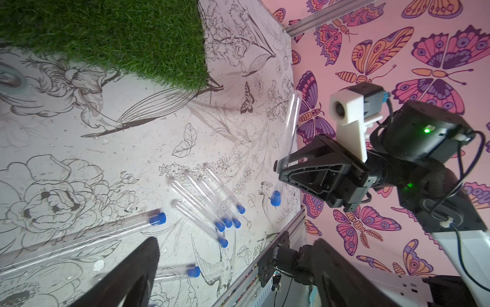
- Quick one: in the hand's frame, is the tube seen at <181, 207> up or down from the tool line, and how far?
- Move the gripper 0.129 metres down.
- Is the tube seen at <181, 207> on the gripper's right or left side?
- Left for the tube seen at <181, 207>.
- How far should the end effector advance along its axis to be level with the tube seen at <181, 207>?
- 0.162 metres ahead.
